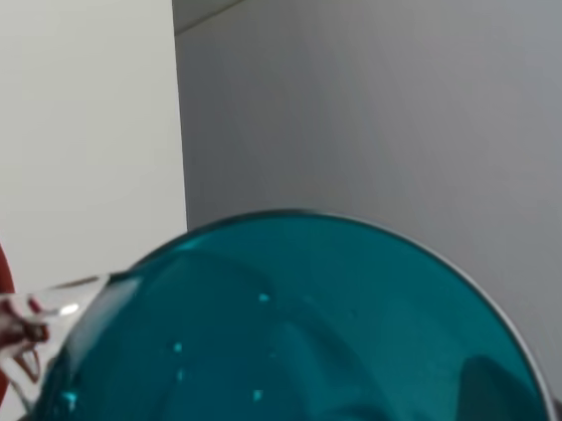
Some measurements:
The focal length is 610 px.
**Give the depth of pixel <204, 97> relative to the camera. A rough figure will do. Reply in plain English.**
The range from the camera to pixel <204, 97> is 0.50 m.

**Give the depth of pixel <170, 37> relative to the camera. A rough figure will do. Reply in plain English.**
The range from the camera to pixel <170, 37> is 0.33 m.

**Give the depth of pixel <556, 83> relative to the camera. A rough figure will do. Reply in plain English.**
The range from the camera to pixel <556, 83> is 0.35 m.

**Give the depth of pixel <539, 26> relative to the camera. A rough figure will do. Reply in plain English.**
The range from the camera to pixel <539, 26> is 0.36 m.

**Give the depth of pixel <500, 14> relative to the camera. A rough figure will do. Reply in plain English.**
The range from the camera to pixel <500, 14> is 0.37 m.

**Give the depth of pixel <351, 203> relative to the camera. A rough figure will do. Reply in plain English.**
The range from the camera to pixel <351, 203> is 0.42 m.

